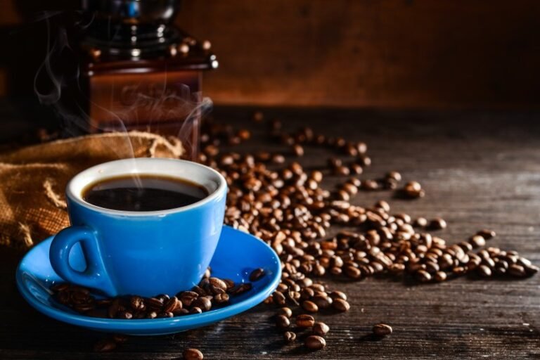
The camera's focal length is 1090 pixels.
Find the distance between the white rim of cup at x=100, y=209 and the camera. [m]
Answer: 0.569m.
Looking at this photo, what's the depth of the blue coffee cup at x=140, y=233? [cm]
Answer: 57.1cm.
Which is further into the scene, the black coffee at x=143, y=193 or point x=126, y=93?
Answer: Point x=126, y=93.
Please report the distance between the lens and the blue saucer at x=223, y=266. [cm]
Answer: 63.7cm.
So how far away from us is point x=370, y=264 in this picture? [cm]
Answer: 70.2cm.
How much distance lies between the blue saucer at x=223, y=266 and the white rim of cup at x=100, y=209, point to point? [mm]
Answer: 98mm.
